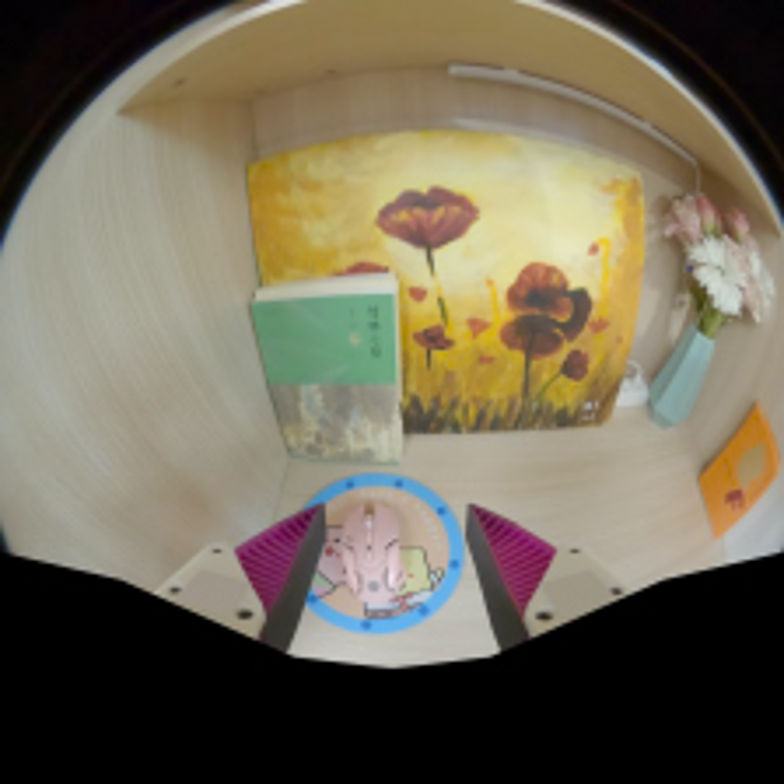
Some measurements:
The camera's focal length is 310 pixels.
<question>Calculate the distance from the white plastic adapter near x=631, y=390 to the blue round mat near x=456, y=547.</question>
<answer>Roughly 41.1 cm</answer>
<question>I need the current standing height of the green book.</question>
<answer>Roughly 23.3 cm</answer>
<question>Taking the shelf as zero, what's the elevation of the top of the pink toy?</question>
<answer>Roughly 3.8 cm</answer>
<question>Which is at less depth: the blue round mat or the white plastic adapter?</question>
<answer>The blue round mat</answer>
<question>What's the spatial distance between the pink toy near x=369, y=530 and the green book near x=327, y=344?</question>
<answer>Roughly 21.4 cm</answer>
